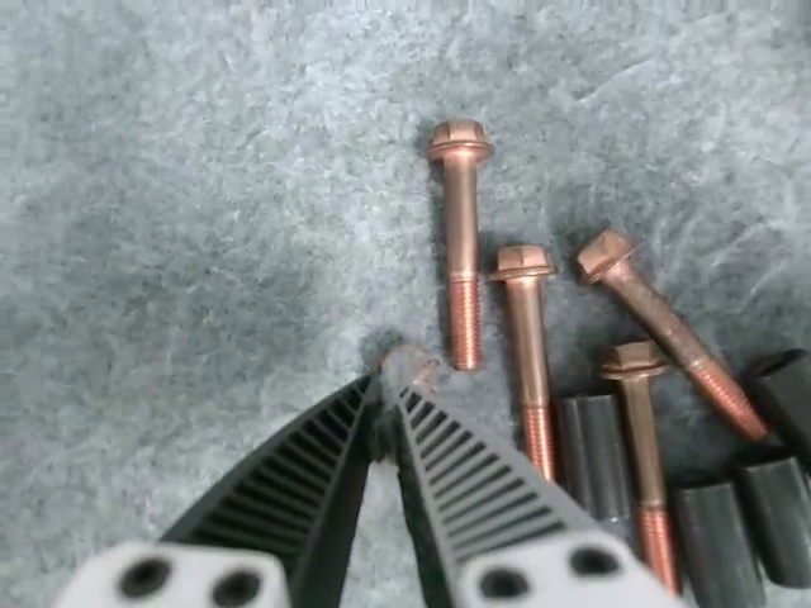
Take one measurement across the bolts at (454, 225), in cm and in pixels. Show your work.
Real size ≈ 6.4 cm
Opposite edges: (449, 333), (460, 120)
Apparent size = √((460 - 449)² + (333 - 120)²) = 213 px
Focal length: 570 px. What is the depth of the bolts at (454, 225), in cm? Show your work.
Distance = focal length · real size / apparent size = 570 · 6.4 / 213 = 17.1 cm
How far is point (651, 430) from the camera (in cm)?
16.0
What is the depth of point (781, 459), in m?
0.15
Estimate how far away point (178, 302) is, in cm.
18.1
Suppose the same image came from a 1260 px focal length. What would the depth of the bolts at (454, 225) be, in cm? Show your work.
Distance = focal length · real size / apparent size = 1260 · 6.4 / 213 = 37.9 cm
